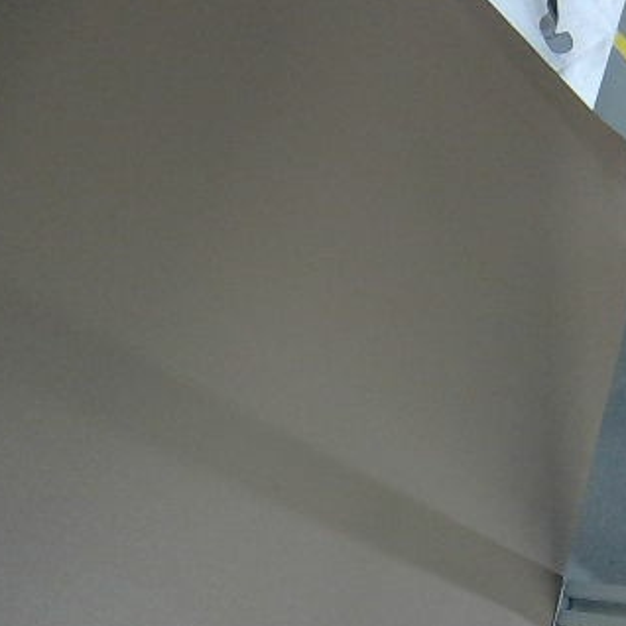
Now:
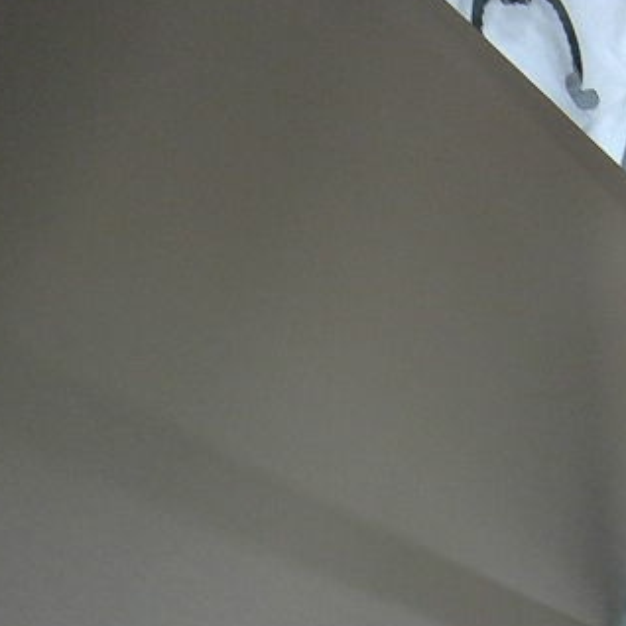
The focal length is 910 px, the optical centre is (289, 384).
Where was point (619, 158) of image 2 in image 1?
[591, 103]
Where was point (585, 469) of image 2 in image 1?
[540, 409]
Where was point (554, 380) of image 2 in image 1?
[512, 320]
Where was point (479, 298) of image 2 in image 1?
[440, 232]
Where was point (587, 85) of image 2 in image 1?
[562, 28]
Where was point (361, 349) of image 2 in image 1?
[318, 276]
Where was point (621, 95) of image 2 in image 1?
[596, 41]
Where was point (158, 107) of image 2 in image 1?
[115, 14]
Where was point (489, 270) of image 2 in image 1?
[452, 205]
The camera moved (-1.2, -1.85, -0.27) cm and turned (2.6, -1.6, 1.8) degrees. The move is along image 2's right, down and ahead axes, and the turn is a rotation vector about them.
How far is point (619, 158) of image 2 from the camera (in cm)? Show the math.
In image 1: (591, 103)
Lens distortion: small
With the camera's turn undone = (591, 103) rotated by (-2.6, 1.6, -1.8) degrees = (607, 136)
Shift in y = 136 - 158 = -22 px
Pixels from centre = 136 - 384 = -248 px
Depth = (focal length * move down - pixels from centre * move ahead) / shift = (910 * (-1.85) - (-248) * (-0.27)) / (-22) = (-1683.5 - 66.96) / (-22) = -1750.46 / (-22) = 79.6 cm
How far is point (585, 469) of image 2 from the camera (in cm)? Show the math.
In image 1: (540, 409)
Lens distortion: small
With the camera's turn undone = (540, 409) rotated by (-2.6, 1.6, -1.8) degrees = (569, 442)
Shift in y = 442 - 469 = -27 px
Pixels from centre = 442 - 384 = 58 px
Depth = (focal length * move down - pixels from centre * move ahead) / shift = (910 * (-1.85) - 58 * (-0.27)) / (-27) = (-1683.5 - (-15.66)) / (-27) = -1667.84 / (-27) = 61.8 cm
